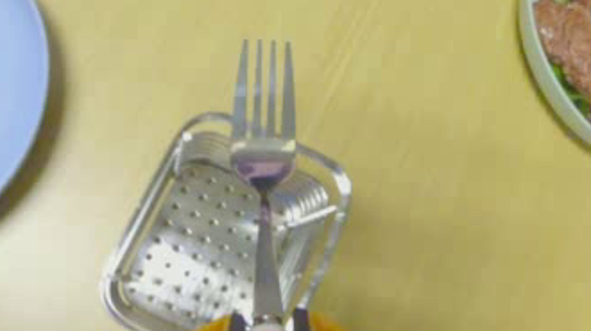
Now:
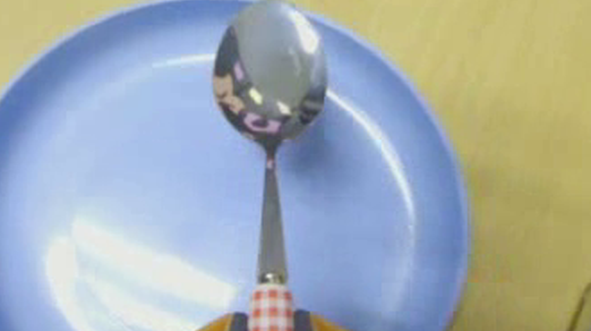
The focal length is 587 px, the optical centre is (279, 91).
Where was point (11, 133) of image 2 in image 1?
out of view
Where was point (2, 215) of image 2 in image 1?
out of view
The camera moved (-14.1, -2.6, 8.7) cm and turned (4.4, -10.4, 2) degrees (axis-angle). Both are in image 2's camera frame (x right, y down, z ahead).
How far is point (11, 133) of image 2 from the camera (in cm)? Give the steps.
Same point in image 1: out of view, so can't triangulate
Depth by eye ~ 24.1 cm
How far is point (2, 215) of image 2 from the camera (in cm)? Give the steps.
Same point in image 1: out of view, so can't triangulate
Depth by eye ~ 23.1 cm
